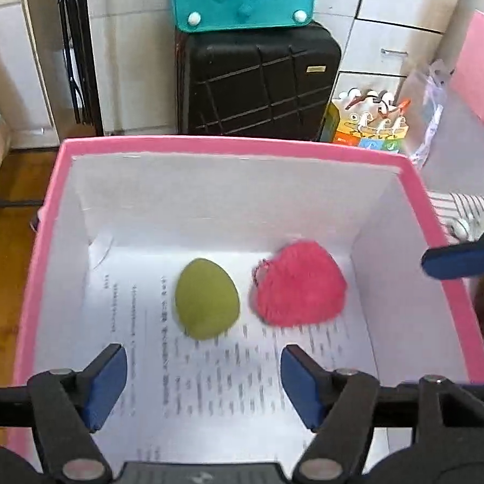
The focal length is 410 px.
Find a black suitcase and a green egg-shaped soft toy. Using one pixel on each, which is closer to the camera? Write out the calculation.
Black suitcase: pixel (257, 80), depth ≈ 79.0 cm
Green egg-shaped soft toy: pixel (207, 299), depth ≈ 24.8 cm
Compare the depths: 24.8 < 79.0
Answer: green egg-shaped soft toy
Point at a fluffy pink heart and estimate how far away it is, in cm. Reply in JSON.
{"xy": [300, 284], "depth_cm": 25.4}
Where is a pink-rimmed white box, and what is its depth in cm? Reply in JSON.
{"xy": [46, 229], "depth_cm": 17.7}
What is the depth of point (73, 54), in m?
1.101
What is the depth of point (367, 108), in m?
1.117
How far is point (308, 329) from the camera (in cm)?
27.0
